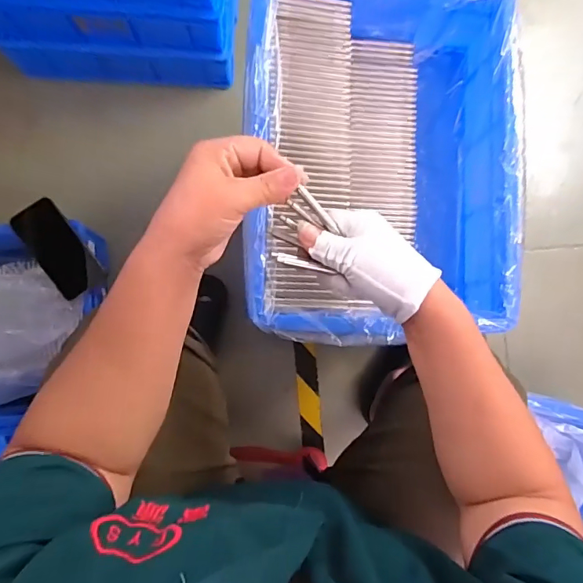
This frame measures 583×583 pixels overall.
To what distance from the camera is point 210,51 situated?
798 millimetres

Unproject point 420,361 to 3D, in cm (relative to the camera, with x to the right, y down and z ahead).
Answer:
(11.1, 6.1, 36.8)

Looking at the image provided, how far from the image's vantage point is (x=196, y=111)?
90.4 cm

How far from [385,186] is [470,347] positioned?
0.306m

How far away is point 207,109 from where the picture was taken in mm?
910

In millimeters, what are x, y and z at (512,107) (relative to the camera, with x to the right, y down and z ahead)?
(256, -210, 499)

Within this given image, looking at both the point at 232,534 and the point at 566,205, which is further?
the point at 566,205

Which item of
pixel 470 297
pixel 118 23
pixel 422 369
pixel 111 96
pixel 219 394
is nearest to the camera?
pixel 422 369

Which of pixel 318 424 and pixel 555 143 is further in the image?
pixel 555 143

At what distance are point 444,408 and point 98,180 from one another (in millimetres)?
797

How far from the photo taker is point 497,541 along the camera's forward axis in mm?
292

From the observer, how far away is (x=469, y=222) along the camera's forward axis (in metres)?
0.575

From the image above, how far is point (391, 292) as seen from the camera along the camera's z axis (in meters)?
0.334

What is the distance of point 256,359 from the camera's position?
867 mm

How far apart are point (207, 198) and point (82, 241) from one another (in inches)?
19.45

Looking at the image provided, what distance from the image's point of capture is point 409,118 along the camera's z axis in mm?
579

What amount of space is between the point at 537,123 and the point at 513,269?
0.709 meters

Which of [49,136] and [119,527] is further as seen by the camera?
[49,136]

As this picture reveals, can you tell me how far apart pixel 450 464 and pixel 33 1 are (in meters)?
0.855

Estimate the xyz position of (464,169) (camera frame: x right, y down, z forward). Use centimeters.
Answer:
(23.4, -16.1, 58.1)

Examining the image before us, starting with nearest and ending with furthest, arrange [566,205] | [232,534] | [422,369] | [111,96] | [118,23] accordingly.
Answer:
[232,534], [422,369], [118,23], [111,96], [566,205]

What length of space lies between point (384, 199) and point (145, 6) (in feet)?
1.582

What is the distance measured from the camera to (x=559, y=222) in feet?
3.200
